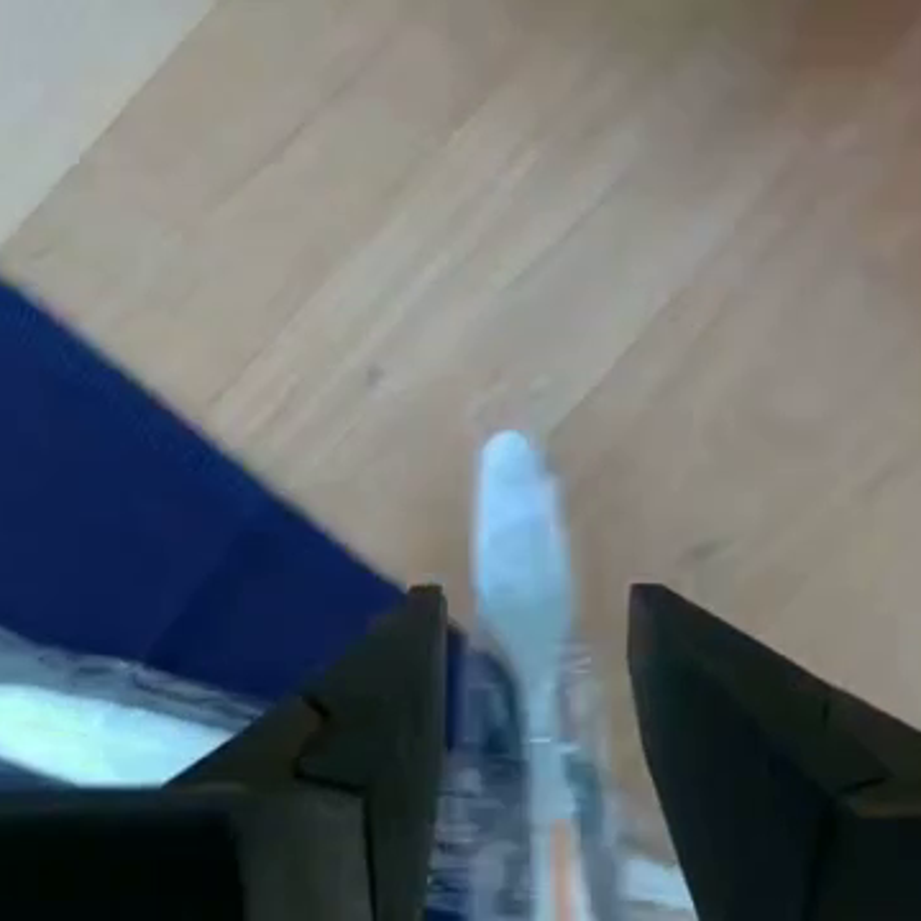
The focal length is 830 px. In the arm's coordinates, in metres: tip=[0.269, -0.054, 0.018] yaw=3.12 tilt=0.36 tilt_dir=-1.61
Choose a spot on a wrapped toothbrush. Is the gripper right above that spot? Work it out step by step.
Wrapped toothbrush: pixel (515, 576)
Where the gripper would land: (516, 588)
Error right in the picture ≈ -0.001 m
Error up in the picture ≈ 0.002 m
Picture right, in the arm's axes = (cos(yaw), sin(yaw)) = (cos(3.12), sin(3.12)) = (-1.000, 0.022)
Picture up, in the arm's axes = (-sin(yaw), cos(yaw)) = (-0.022, -1.000)
Move = error right × picture right + error up × picture up = -0.001 × (-1.000, 0.022) + 0.002 × (-0.022, -1.000) = (0.001, -0.002) m
New position = tip + move = (0.269, -0.054) + (0.001, -0.002) = (0.270, -0.056) m
Distance to move = √(0.001² + (-0.002)²) = 0.002 m
Lined up (within 0.02 m)? 0.002 < 0.02, so yes
